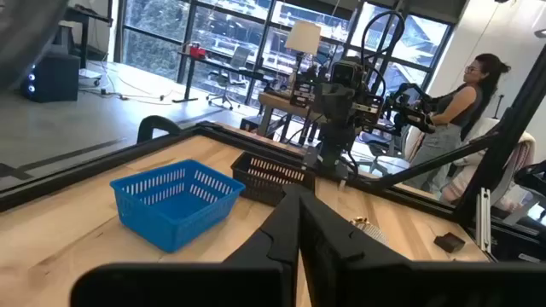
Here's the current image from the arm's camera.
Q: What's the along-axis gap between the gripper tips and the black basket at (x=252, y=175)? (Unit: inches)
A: Roughly 13.6 in
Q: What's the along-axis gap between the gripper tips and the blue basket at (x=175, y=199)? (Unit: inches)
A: Roughly 11.1 in
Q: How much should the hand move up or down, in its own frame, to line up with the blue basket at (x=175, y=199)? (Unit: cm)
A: Down 15.5 cm
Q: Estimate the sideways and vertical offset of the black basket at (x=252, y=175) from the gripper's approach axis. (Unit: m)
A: Left 0.050 m and down 0.140 m
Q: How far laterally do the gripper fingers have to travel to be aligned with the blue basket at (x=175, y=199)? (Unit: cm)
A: Left 16.6 cm
